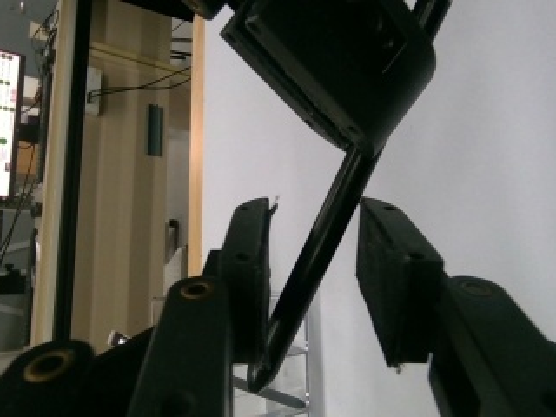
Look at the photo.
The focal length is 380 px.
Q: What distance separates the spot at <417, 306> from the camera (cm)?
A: 7.5 centimeters
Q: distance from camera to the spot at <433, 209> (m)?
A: 0.206 meters
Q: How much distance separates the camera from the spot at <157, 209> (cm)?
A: 148.8 centimeters
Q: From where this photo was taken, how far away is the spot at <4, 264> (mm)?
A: 1673 millimeters
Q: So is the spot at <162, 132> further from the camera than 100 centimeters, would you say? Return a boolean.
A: true
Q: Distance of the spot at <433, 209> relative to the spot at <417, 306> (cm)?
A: 14.4 centimeters
